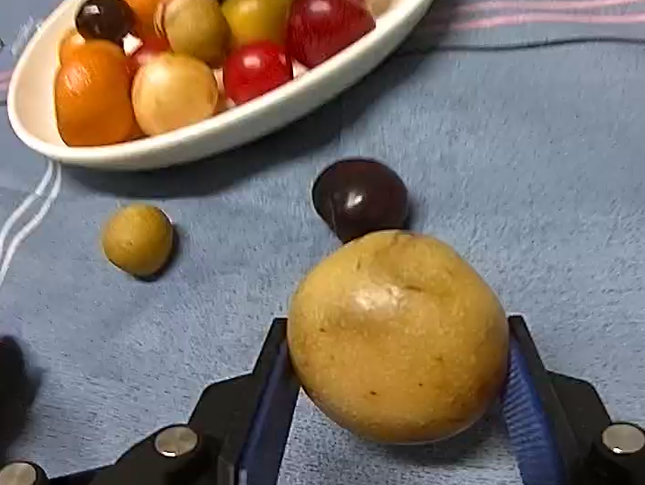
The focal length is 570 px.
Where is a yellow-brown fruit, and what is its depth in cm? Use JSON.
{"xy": [399, 337], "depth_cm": 9.7}
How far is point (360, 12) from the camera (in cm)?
21.5
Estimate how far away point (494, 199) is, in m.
0.185
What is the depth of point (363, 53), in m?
0.204
